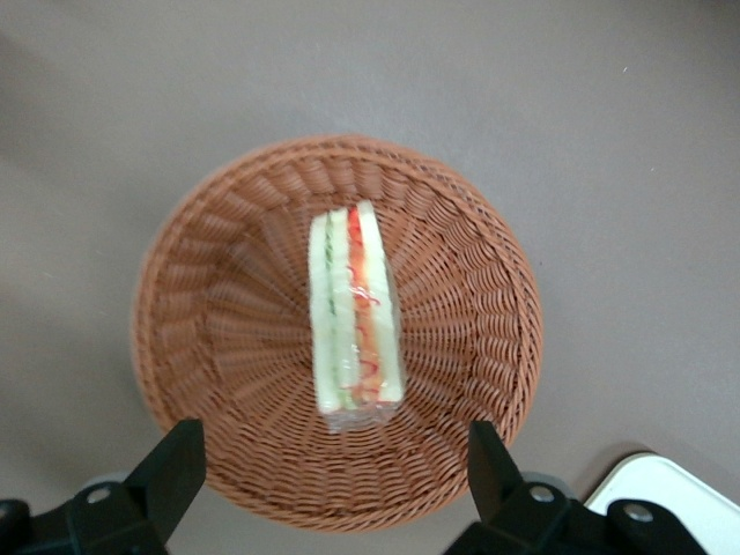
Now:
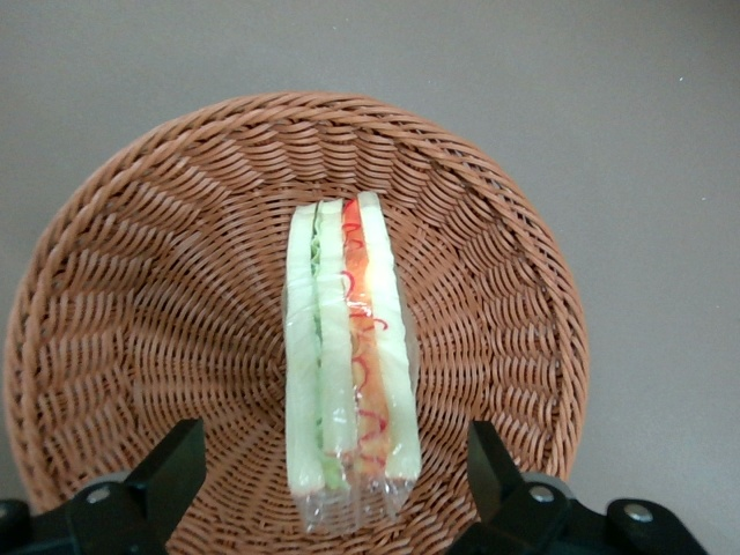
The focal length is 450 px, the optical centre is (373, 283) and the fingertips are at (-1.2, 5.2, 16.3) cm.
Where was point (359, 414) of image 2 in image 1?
[359, 362]
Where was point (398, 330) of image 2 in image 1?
[386, 305]
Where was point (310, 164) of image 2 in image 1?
[320, 183]
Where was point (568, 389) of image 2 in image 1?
[526, 337]
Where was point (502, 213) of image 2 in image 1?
[464, 210]
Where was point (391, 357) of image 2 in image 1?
[380, 325]
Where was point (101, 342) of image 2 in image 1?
[188, 326]
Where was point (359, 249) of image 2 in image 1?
[358, 248]
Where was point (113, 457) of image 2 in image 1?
[207, 405]
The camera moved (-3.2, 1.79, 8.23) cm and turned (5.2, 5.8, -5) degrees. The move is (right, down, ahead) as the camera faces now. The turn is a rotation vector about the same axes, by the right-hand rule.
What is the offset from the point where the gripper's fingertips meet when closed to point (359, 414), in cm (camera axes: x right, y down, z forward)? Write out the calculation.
In image 1: (359, 362)
Lens distortion: small
Corrected for the turn = (359, 362) rotated by (-5.2, -5.8, 5) degrees = (303, 402)
Shift in x = 303 - 359 = -56 px
Pixels from centre = 303 - 373 = -70 px
Depth = (focal length * move right - pixels from centre * move ahead) / shift = (450 * (-3.2) - (-70) * 8.23) / (-56) = (-1440 - (-576.1)) / (-56) = -863.9 / (-56) = 15.4 cm
Right of the camera = (x - centre x) * depth / focal length = (359 - 373) * 15.4 / 450 = -0.5 cm
Down from the camera = (y - centre y) * depth / focal length = (414 - 283) * 15.4 / 450 = 4.5 cm
Offset = (right, down, depth) - fingertips = (-0.5, 4.5, 15.4) - (-1.2, 5.2, 16.3) = (0.7, -0.7, -0.9) cm
Between the fingers? yes
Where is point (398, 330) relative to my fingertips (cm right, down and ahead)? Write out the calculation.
In image 1: (386, 305)
Lens distortion: small
Corrected for the turn = (386, 305) rotated by (-5.2, -5.8, 5) degrees = (337, 345)
Shift in x = 337 - 398 = -61 px
Pixels from centre = 337 - 373 = -36 px
Depth = (focal length * move right - pixels from centre * move ahead) / shift = (450 * (-3.2) - (-36) * 8.23) / (-61) = (-1440 - (-296.28)) / (-61) = -1143.72 / (-61) = 18.7 cm
Right of the camera = (x - centre x) * depth / focal length = (398 - 373) * 18.7 / 450 = 1.0 cm
Down from the camera = (y - centre y) * depth / focal length = (330 - 283) * 18.7 / 450 = 2.0 cm
Offset = (right, down, depth) - fingertips = (1.0, 2.0, 18.7) - (-1.2, 5.2, 16.3) = (2.2, -3.2, 2.4) cm
Between the fingers? no
